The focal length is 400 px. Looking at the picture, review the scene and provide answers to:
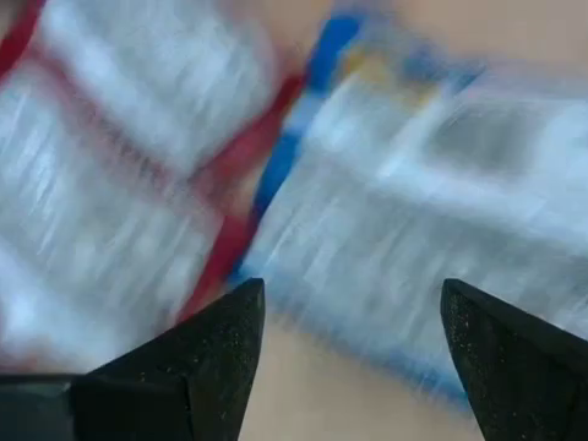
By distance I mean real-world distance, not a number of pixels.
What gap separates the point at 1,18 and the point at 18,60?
110 mm

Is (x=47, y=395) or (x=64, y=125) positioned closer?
(x=47, y=395)

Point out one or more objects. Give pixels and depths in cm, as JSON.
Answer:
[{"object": "blue packet", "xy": [495, 233], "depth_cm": 12.4}]

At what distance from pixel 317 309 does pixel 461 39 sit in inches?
5.01

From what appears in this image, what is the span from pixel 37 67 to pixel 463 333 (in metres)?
0.186

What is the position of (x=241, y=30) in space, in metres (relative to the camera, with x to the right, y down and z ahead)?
(-0.022, -0.080, 0.168)

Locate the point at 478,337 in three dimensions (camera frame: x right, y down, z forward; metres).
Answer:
(0.040, 0.025, 0.083)

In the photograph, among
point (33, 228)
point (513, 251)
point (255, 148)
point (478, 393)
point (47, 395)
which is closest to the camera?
point (47, 395)

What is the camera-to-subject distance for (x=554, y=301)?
0.390 ft

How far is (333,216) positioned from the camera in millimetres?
144

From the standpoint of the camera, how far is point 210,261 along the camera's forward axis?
15.2 cm

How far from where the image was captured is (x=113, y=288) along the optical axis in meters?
0.142

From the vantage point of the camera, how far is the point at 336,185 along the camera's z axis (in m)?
0.144

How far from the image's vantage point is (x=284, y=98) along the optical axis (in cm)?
16.5

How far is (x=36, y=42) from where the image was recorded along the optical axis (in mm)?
175

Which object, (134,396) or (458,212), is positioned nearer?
(134,396)

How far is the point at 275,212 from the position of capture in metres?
0.152

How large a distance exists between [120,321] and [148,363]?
0.092 meters
